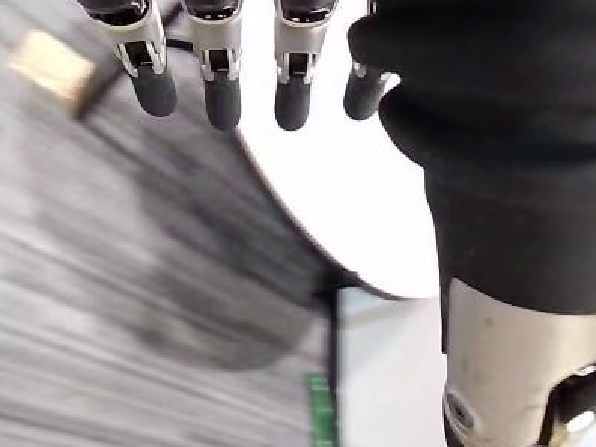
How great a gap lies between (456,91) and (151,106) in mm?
130

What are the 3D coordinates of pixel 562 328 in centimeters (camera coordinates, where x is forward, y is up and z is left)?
(7.2, -1.6, -4.0)

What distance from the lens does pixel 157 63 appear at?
144mm

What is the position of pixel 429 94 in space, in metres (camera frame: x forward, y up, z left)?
(0.064, 0.018, -0.018)

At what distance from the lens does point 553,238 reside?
0.064 meters

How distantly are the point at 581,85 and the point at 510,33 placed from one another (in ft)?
0.033

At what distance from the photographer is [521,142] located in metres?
0.057

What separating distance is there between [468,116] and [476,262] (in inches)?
0.91

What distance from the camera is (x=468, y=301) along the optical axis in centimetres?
7.6

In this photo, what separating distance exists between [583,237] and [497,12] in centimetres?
3.2

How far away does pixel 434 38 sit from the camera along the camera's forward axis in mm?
59

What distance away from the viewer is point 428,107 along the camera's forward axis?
0.065 metres

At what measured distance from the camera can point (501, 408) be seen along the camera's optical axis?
8.3 cm

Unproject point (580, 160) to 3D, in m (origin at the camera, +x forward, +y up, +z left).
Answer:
(0.057, 0.007, -0.033)

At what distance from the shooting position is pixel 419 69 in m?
0.062

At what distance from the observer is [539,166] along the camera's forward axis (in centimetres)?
5.7
